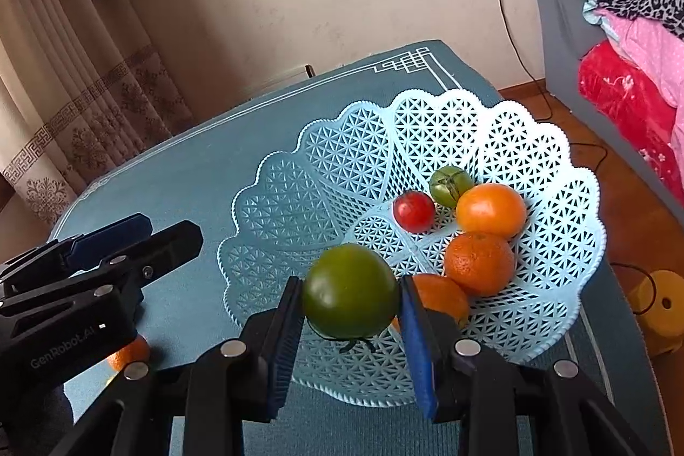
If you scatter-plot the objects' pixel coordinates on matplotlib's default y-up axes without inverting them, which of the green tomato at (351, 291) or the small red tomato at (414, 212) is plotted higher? the green tomato
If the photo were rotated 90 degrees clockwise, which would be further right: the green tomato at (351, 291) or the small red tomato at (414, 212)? the small red tomato
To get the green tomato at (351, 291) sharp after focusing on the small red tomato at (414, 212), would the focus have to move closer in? yes
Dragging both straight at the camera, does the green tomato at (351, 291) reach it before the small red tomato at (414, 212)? yes
